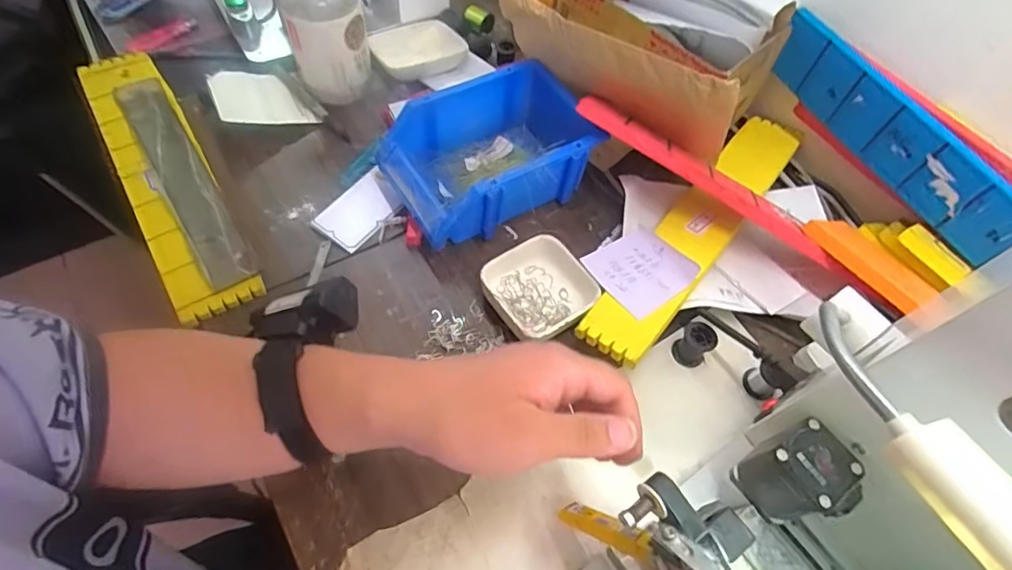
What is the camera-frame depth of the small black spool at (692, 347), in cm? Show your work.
Edges: (708, 324), (681, 365)
Actual span parallel to the image plane ≈ 4.1 cm
Apparent span = √((708 - 681)² + (365 - 324)²) = 49 px
Focal length ≈ 550 px
Depth = focal length · actual span / apparent span = 550 · 4.1 / 49 = 46.0 cm
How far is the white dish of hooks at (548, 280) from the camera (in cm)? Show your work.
Edges: (508, 250), (571, 325)
Actual span parallel to the image plane ≈ 8.5 cm
Apparent span = √((571 - 508)² + (325 - 250)²) = 98 px
Depth = focal length · actual span / apparent span = 550 · 8.5 / 98 = 47.7 cm
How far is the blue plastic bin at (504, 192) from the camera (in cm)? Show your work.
Edges: (390, 185), (575, 98)
Actual span parallel to the image plane ≈ 19.2 cm
Apparent span = √((575 - 390)² + (185 - 98)²) = 204 px
Depth = focal length · actual span / apparent span = 550 · 19.2 / 204 = 51.8 cm
